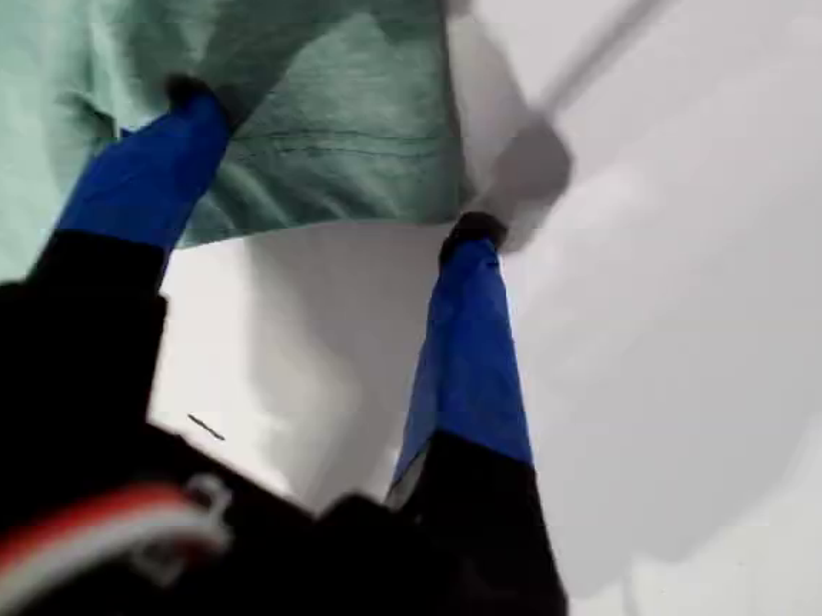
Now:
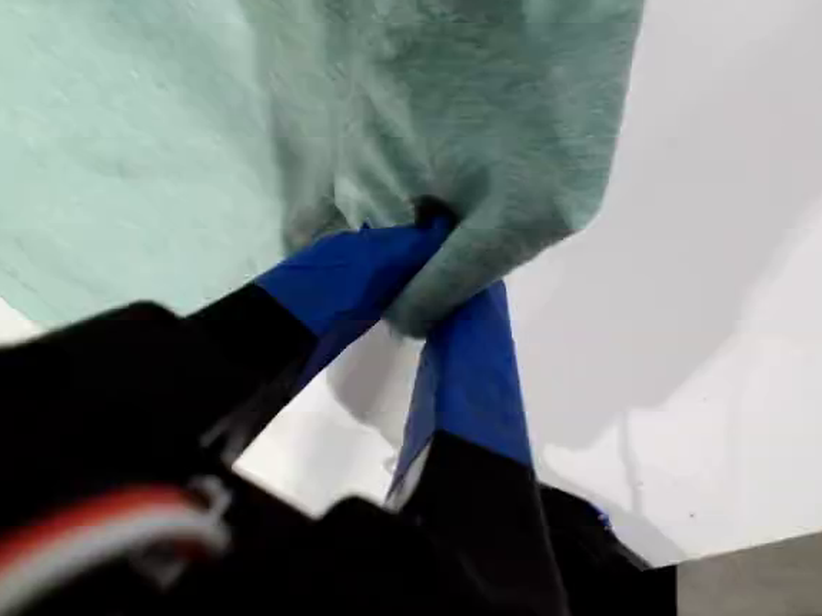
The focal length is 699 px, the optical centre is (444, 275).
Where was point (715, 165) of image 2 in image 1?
[718, 297]
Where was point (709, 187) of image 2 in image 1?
[711, 320]
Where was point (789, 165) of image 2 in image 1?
[804, 303]
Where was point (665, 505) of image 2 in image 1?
out of view
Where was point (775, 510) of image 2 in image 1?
out of view
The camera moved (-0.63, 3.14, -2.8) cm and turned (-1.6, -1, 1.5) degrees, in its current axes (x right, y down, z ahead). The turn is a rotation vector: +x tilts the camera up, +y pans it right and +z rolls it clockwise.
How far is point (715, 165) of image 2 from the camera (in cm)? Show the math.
In image 1: (718, 297)
Lens distortion: small
Without the rotation = (718, 297) rotated by (1.6, 1, -1.5) degrees = (732, 270)
Shift in y = 270 - 165 = 105 px
Pixels from centre = 270 - 275 = -5 px
Depth = (focal length * move down - pixels from centre * move ahead) / shift = (699 * 3.14 - (-5) * (-2.8)) / 105 = (2194.86 - 14) / 105 = 2180.86 / 105 = 20.8 cm
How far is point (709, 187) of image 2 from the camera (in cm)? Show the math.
In image 1: (711, 320)
Lens distortion: small
Without the rotation = (711, 320) rotated by (1.6, 1, -1.5) degrees = (726, 293)
Shift in y = 293 - 187 = 106 px
Pixels from centre = 293 - 275 = 18 px
Depth = (focal length * move down - pixels from centre * move ahead) / shift = (699 * 3.14 - 18 * (-2.8)) / 106 = (2194.86 - (-50.4)) / 106 = 2245.26 / 106 = 21.2 cm
